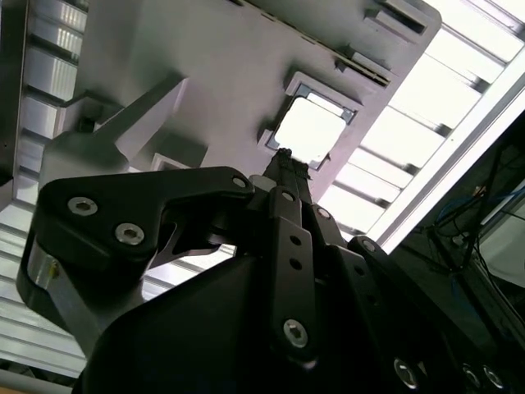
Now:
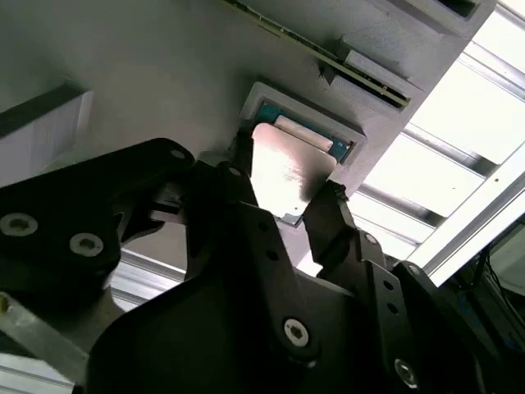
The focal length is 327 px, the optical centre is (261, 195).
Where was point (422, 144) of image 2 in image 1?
[401, 114]
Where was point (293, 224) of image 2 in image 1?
[316, 168]
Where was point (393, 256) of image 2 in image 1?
[385, 199]
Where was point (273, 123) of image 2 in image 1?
[306, 97]
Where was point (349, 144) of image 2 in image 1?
[354, 111]
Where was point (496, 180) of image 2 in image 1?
[452, 140]
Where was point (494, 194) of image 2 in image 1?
[451, 150]
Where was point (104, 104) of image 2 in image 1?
[195, 86]
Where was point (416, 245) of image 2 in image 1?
[400, 190]
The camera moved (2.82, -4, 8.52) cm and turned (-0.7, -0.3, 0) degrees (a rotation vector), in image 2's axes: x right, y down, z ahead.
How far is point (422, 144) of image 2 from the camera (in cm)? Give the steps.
In image 1: (401, 114)
Lens distortion: small
Corrected for the turn = (401, 114) rotated by (0.7, 0.3, 0) degrees = (403, 110)
Disparity in y = 110 - 144 = -34 px
Pixels from centre = 110 - 195 = -85 px
Depth = (focal length × move down - pixels from centre × move ahead) / disparity = (327 × (-4) - (-85) × 8.52) / (-34) = (-1308 - (-724.2)) / (-34) = -583.8 / (-34) = 17.2 cm
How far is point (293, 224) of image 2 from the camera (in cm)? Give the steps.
In image 1: (316, 168)
Lens distortion: small
Corrected for the turn = (316, 168) rotated by (0.7, 0.3, 0) degrees = (318, 164)
Disparity in y = 164 - 224 = -60 px
Pixels from centre = 164 - 195 = -31 px
Depth = (focal length × move down - pixels from centre × move ahead) / disparity = (327 × (-4) - (-31) × 8.52) / (-60) = (-1308 - (-264.12)) / (-60) = -1043.88 / (-60) = 17.4 cm
